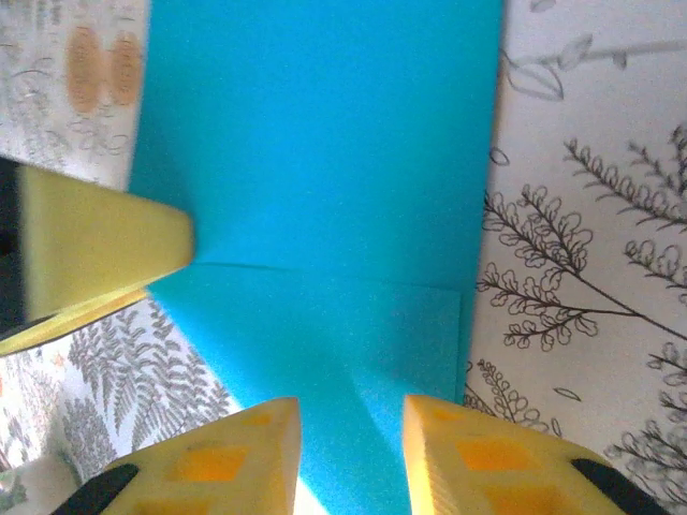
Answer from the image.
**Question:** Please report the left/right offset of the flat paper located at column 322, row 161 from the gripper. I need it in inches.
**Answer:** Left: 0.3 inches

**Question:** Gripper frame: the flat paper located at column 322, row 161's up/down offset from the tool axis? I need it in inches.
**Answer:** Up: 1.9 inches

**Question:** What is the projected distance from the fingertips to the flat paper located at column 322, row 161 along the approach direction? I need it in inches.
**Answer:** About 1.6 inches

